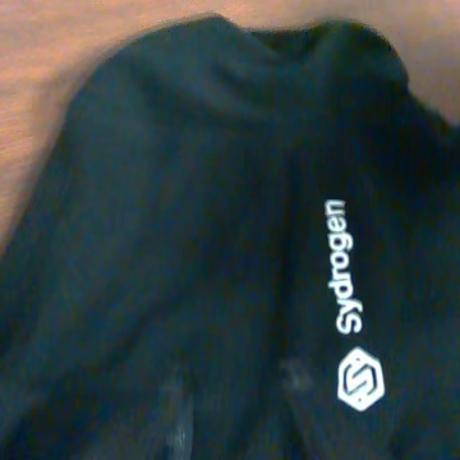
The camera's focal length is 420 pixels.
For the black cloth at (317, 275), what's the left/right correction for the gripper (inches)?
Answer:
1.5 in to the right, approximately.
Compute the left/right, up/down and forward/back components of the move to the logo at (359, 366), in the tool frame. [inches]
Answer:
In gripper coordinates, the offset from the fingertips to the logo at (359, 366) is 2.1 in to the right, 2.4 in down and 2.6 in forward.
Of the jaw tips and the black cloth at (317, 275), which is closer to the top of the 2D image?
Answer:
The black cloth at (317, 275) is closer to the top edge than the jaw tips.
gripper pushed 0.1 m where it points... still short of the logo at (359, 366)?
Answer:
no
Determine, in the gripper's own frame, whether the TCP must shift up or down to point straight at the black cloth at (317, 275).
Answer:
In the gripper's frame, the vertical direction toward the black cloth at (317, 275) is down.
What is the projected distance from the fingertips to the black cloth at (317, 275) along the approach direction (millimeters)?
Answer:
95 mm ahead.
